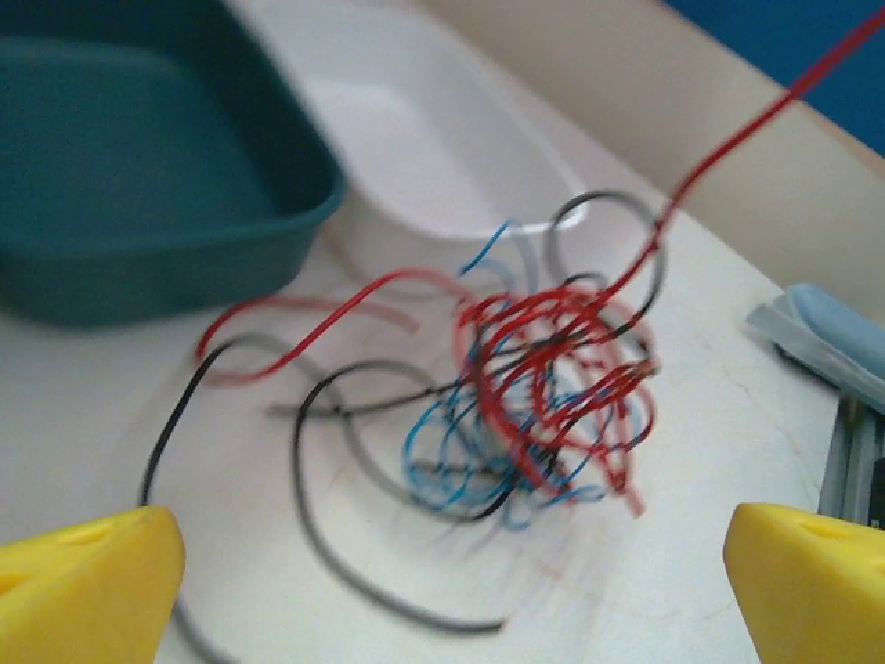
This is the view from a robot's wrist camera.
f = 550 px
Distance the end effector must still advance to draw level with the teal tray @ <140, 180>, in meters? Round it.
about 0.24 m
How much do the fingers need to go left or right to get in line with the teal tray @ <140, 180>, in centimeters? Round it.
17 cm to the left
